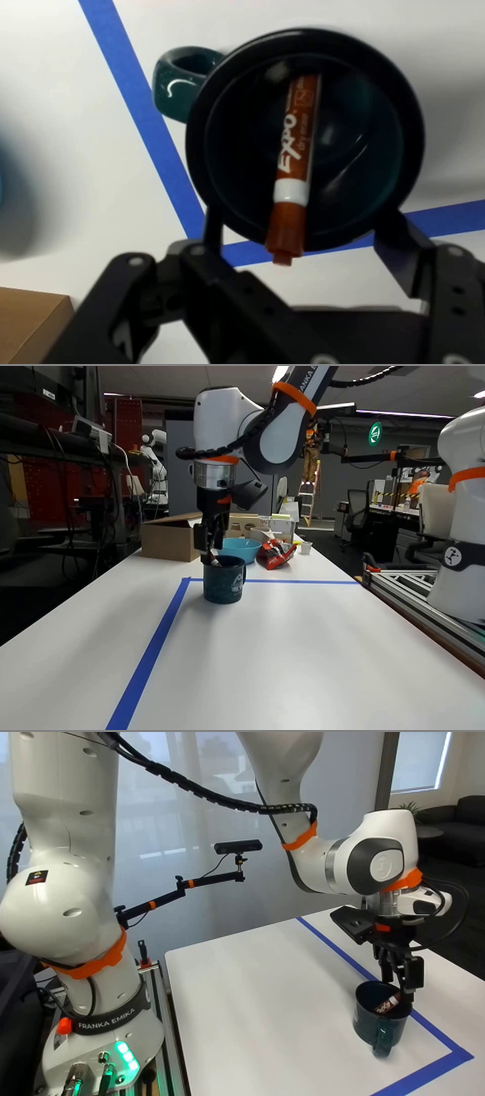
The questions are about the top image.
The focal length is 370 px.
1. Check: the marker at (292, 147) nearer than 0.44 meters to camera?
yes
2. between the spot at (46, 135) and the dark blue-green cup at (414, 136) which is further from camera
spot at (46, 135)
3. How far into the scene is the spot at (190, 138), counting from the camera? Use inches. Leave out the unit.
6.7
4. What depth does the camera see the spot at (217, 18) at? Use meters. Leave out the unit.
0.230
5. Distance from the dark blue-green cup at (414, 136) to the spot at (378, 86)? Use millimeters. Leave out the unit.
25
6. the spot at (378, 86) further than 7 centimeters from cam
yes
